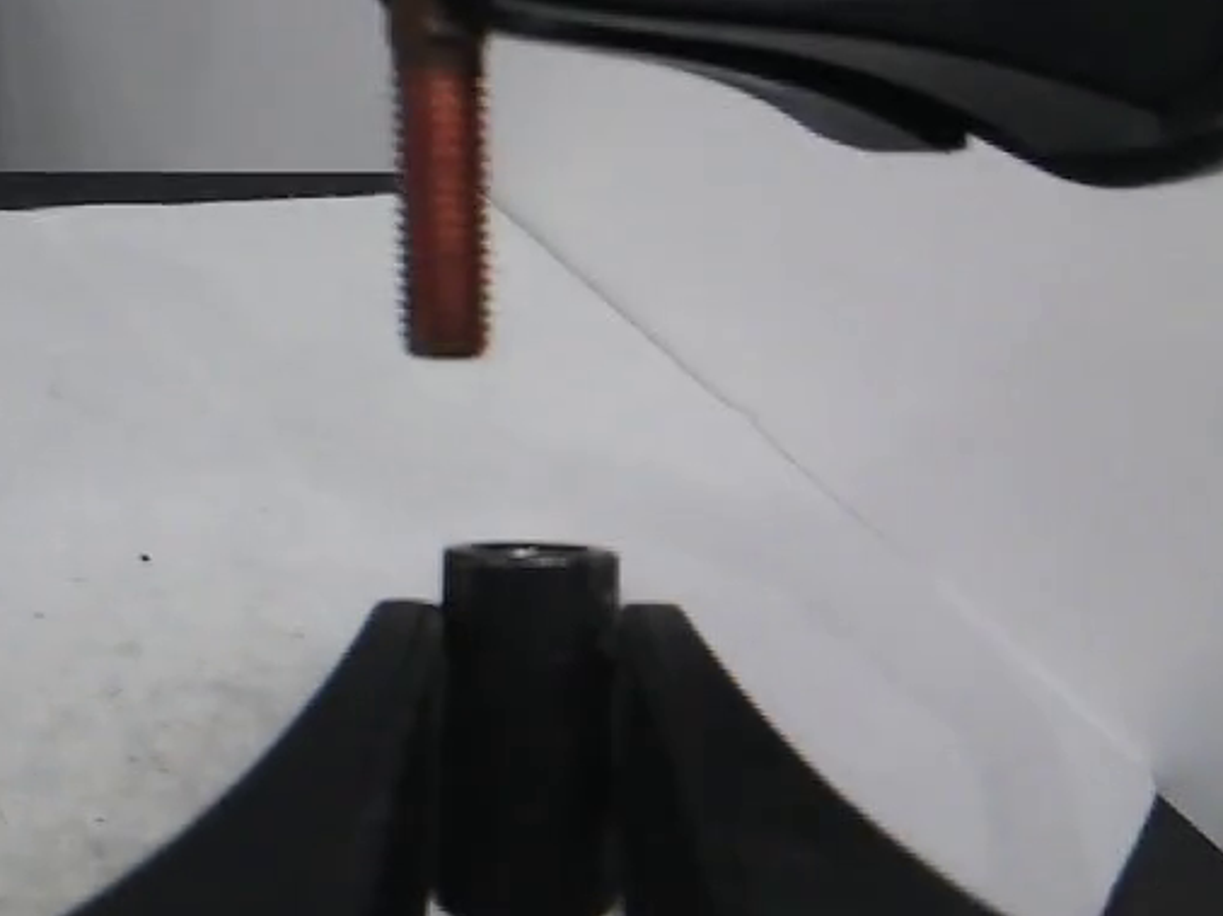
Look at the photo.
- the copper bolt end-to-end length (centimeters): 3
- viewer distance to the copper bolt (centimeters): 11
